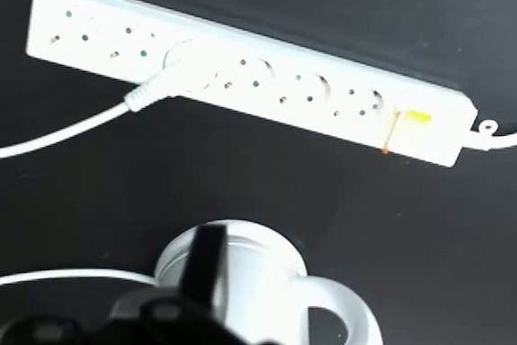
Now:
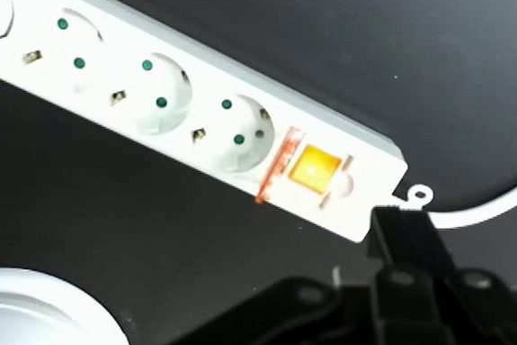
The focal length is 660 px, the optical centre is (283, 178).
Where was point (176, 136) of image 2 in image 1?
[322, 118]
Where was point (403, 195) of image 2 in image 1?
[476, 129]
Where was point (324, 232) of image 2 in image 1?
[425, 164]
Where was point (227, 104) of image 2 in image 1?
[351, 91]
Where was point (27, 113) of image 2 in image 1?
[220, 119]
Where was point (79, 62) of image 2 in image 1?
[256, 83]
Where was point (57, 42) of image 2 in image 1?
[242, 74]
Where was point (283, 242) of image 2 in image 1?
[397, 174]
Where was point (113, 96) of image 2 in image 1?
[280, 101]
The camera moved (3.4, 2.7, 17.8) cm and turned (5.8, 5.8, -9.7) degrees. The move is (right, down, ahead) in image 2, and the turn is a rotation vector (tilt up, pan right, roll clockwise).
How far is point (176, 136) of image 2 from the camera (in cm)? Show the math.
Same point in image 1: (322, 118)
Lens distortion: small
Without the rotation = (322, 118) rotated by (-5.8, -5.8, 9.7) degrees = (259, 186)
Parallax in x = 259 - 176 = 83 px
Pixels from centre = 259 - 283 = -24 px
Depth = (focal length × move right - pixels from centre × move ahead) / parallax = (660 × 3.4 - (-24) × 17.8) / 83 = (2244 - (-427.2)) / 83 = 2671.2 / 83 = 32.2 cm
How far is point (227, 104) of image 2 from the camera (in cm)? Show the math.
Same point in image 1: (351, 91)
Lens distortion: small
Without the rotation = (351, 91) rotated by (-5.8, -5.8, 9.7) degrees = (292, 165)
Parallax in x = 292 - 227 = 65 px
Pixels from centre = 292 - 283 = 9 px
Depth = (focal length × move right - pixels from centre × move ahead) / parallax = (660 × 3.4 - 9 × 17.8) / 65 = (2244 - 160.2) / 65 = 2083.8 / 65 = 32.1 cm
